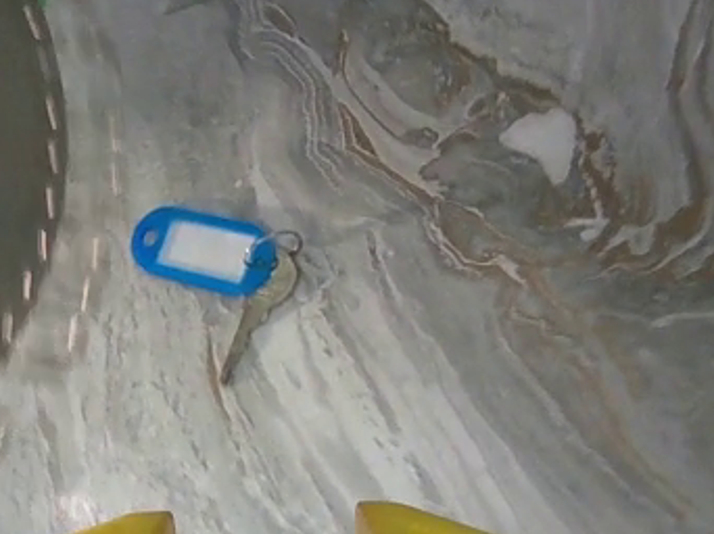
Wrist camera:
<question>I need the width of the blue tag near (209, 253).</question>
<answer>Close to 22 millimeters.</answer>
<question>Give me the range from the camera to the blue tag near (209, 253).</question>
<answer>243 millimeters.</answer>
